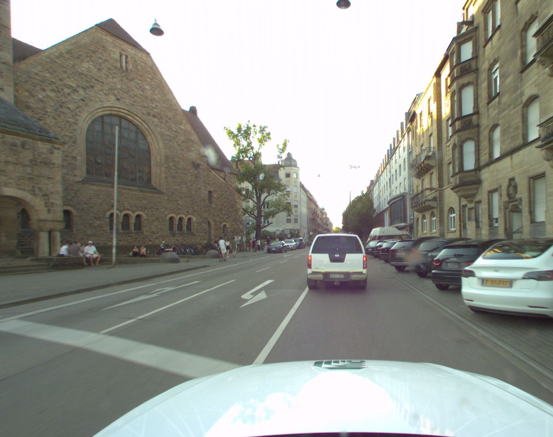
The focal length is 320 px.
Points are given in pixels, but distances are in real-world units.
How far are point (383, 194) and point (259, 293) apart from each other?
6159cm

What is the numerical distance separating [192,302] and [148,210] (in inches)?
977

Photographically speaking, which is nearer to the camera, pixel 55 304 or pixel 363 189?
pixel 55 304

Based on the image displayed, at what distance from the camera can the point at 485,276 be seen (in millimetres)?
4907

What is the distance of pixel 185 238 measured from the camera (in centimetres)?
3412

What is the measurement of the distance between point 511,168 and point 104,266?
75.1ft

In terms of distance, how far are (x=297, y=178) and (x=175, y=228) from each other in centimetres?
4719

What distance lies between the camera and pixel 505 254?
492cm

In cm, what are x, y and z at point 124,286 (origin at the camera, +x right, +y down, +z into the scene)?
(-533, 249, 1263)

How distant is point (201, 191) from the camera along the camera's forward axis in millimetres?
36143

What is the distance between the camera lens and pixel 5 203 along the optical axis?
874 inches

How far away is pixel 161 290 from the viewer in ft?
35.4

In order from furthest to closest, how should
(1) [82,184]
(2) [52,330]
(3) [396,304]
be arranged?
1. (1) [82,184]
2. (3) [396,304]
3. (2) [52,330]

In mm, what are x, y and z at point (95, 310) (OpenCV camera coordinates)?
(-4090, 2132, 8174)

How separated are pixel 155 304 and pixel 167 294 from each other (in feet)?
5.39

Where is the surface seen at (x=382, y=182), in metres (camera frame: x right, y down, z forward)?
(23.77, -7.97, 68.19)

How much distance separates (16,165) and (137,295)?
1242 cm

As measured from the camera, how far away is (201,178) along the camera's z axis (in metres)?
36.3

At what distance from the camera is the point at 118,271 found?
56.1 ft

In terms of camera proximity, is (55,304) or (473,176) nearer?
(55,304)

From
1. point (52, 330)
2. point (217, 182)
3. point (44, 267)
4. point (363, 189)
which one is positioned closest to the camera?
point (52, 330)

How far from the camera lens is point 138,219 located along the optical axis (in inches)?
1222

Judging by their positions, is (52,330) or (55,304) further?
(55,304)
